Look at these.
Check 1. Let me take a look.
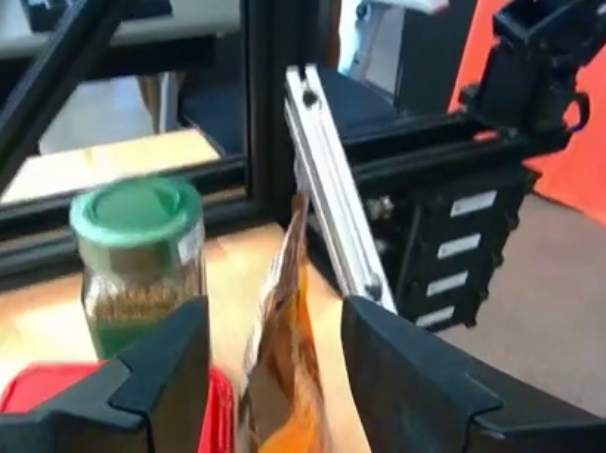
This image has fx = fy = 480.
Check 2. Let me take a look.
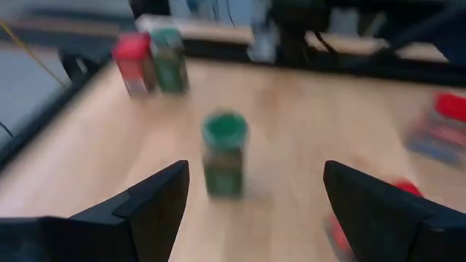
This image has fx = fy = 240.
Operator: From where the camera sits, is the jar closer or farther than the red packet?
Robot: Closer
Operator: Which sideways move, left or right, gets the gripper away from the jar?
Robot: Right
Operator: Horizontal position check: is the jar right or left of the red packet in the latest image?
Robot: Right
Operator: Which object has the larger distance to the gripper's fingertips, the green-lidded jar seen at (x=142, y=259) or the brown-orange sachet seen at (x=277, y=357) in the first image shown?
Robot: The green-lidded jar
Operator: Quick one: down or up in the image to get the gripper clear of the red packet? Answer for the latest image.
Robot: Down
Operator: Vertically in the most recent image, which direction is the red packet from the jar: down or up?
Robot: Up
